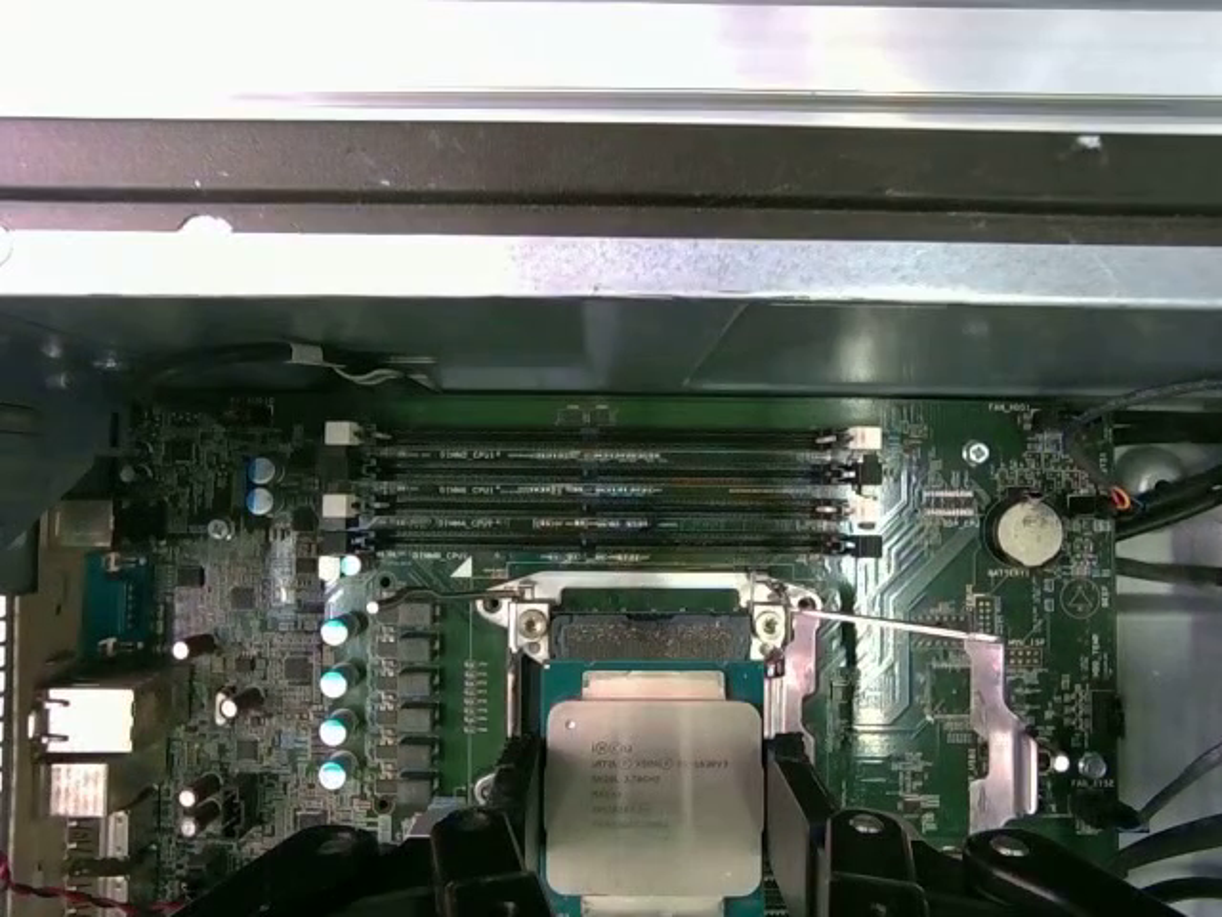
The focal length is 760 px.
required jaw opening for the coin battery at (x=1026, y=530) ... 23 mm
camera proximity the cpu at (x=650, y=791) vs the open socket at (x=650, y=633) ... the cpu
